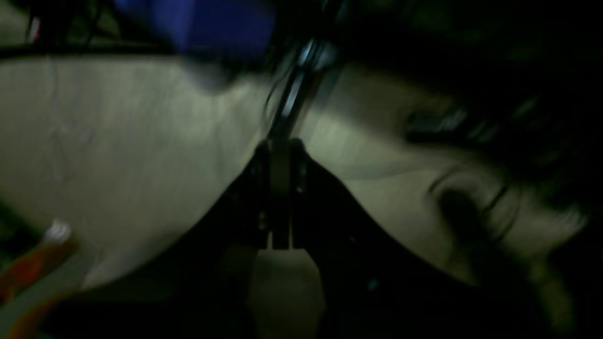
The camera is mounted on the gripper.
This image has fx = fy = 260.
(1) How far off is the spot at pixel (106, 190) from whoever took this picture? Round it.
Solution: That's 29 centimeters.
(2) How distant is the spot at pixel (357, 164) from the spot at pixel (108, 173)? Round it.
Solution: ~27 centimeters
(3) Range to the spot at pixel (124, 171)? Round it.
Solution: I'd estimate 28 centimeters.
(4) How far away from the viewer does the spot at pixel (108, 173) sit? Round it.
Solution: Close to 28 centimeters.
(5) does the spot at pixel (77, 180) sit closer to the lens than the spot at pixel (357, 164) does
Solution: no
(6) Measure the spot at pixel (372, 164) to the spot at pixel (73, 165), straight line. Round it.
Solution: 33 centimeters
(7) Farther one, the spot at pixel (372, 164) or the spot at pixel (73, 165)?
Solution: The spot at pixel (73, 165) is farther.
